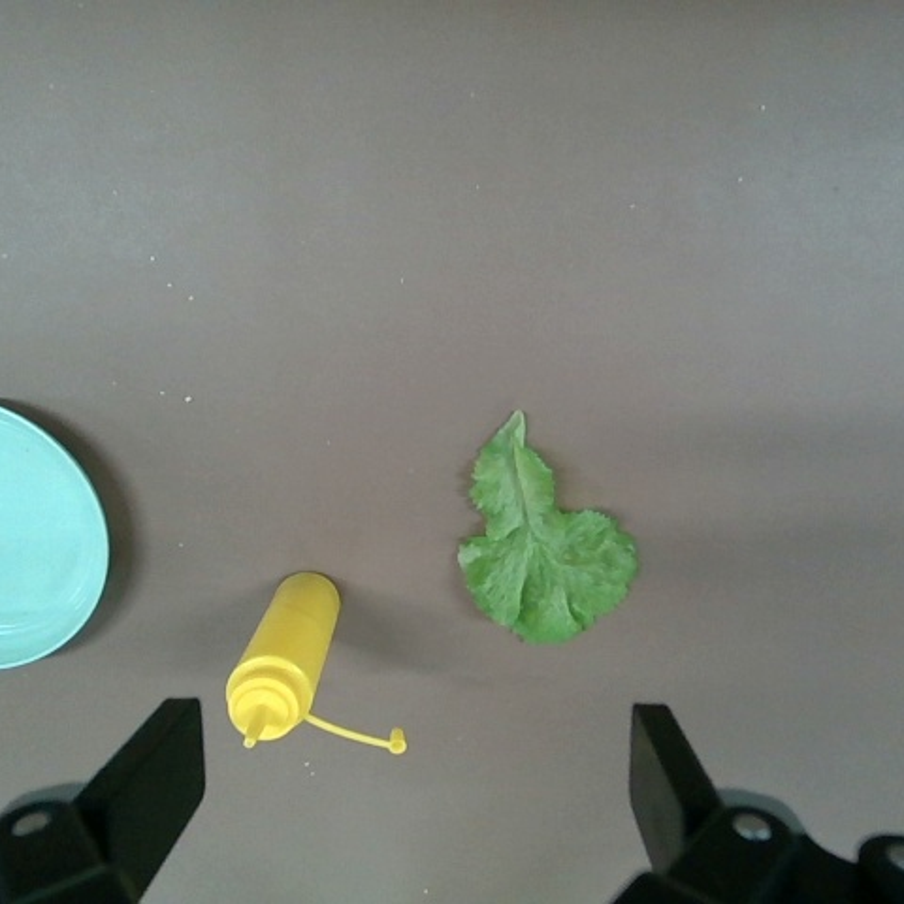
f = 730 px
In a swap of the green lettuce leaf and the yellow squeeze bottle seen at (275, 677), is the green lettuce leaf's trip across the image toward the right or left?
Answer: left
Seen from the camera, would moving rightward make the gripper's sideways miss of the green lettuce leaf worse?
Answer: no
Tapping the yellow squeeze bottle seen at (275, 677) on its left edge sends it which way, toward the centre or away from the centre of the image?
Answer: toward the centre
